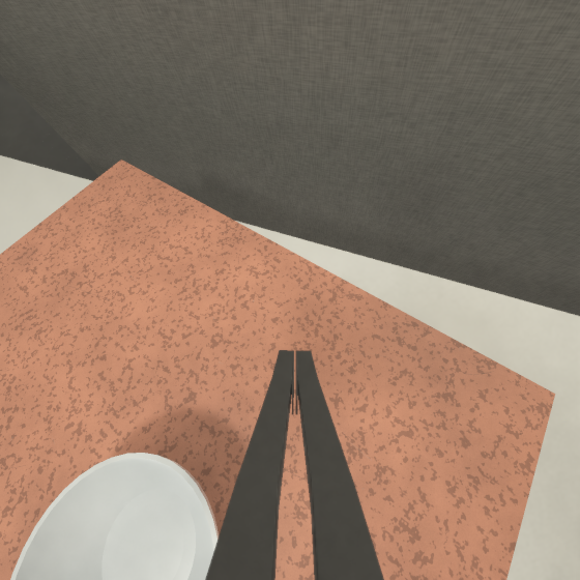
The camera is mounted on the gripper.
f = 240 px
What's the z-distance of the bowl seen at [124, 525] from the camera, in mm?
168 mm
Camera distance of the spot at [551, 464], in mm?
166 mm
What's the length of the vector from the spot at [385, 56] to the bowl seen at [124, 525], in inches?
20.2 in
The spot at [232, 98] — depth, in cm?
39.4 cm
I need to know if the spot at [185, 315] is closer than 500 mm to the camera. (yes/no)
yes
